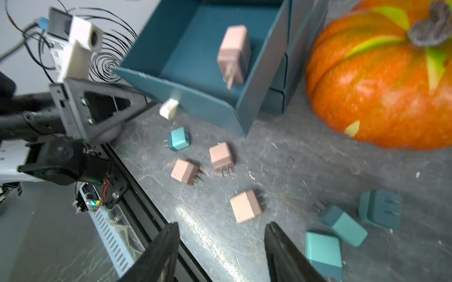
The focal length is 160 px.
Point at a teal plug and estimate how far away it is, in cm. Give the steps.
Pixel: (347, 229)
Opposite edges: (331, 230), (346, 213)
Size in the image = √((346 - 331)² + (230 - 213)²) = 23 px
Actual size ≈ 3.0 cm
Distance = focal length · actual size / size in the image = 160 · 3.0 / 23 = 20.9 cm
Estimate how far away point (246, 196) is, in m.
0.273
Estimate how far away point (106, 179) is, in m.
0.398
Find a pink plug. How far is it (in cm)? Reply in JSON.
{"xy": [234, 54], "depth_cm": 16.9}
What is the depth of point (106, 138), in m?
0.419
